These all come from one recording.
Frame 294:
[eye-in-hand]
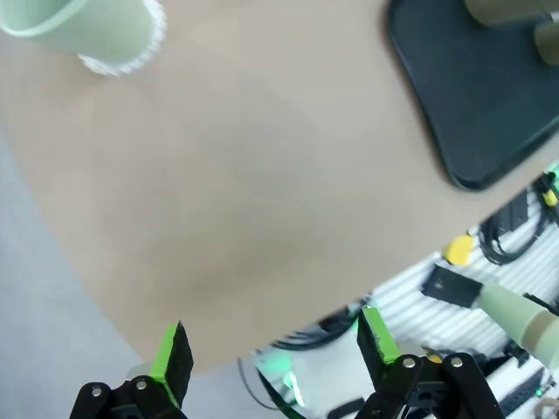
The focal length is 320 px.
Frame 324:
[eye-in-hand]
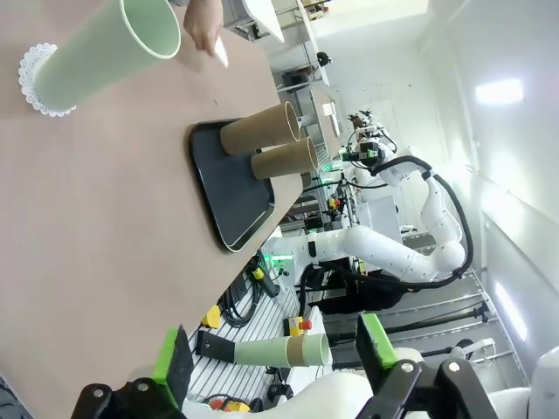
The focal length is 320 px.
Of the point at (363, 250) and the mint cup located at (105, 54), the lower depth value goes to the mint cup located at (105, 54).
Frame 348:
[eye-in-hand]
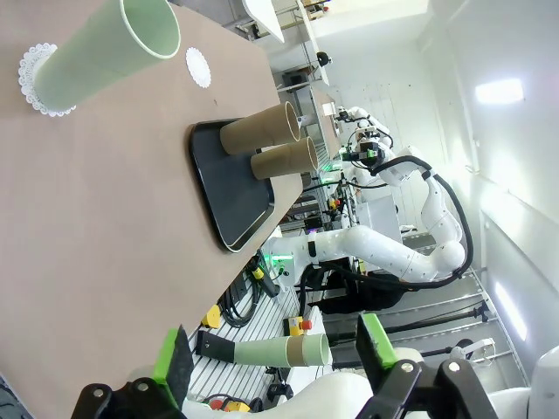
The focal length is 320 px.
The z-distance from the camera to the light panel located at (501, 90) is 103.0 inches.
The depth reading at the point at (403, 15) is 132.6 inches.
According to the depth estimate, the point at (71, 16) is 11.6 inches from the camera.
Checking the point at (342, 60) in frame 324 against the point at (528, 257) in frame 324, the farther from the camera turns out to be the point at (342, 60) in frame 324.
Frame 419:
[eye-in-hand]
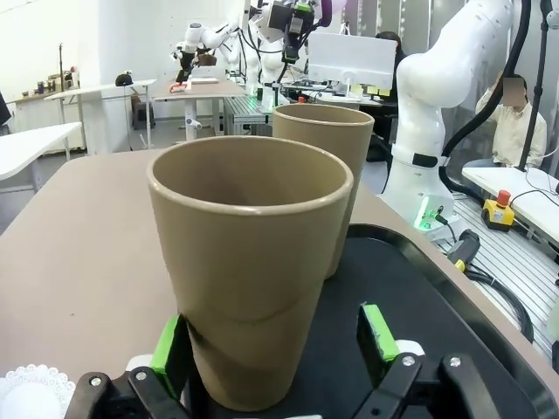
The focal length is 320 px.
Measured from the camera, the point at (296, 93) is 89.8 inches away.
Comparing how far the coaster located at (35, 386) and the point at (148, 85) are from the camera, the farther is the point at (148, 85).
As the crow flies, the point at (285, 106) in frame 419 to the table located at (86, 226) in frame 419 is 11.8 inches.
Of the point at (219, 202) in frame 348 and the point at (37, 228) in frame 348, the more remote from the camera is the point at (219, 202) in frame 348.
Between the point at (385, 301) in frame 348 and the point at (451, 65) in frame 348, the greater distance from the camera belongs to the point at (451, 65) in frame 348.
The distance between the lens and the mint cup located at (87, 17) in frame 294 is 5.3 inches.
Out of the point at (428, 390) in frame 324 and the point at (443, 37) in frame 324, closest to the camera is the point at (428, 390) in frame 324.
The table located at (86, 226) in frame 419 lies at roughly 14.5 inches from the camera.
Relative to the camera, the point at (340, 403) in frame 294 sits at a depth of 15.4 inches.
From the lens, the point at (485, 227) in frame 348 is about 154.4 inches away.
